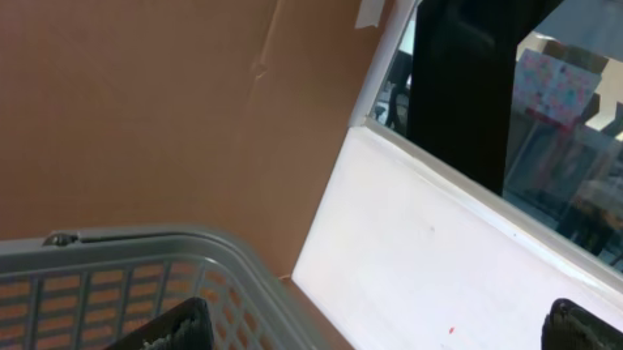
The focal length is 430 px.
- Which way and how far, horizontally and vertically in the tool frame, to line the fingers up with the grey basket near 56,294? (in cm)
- Move the gripper 28.4cm left and 19.0cm down.
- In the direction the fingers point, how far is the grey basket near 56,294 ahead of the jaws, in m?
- The grey basket near 56,294: 0.217m.
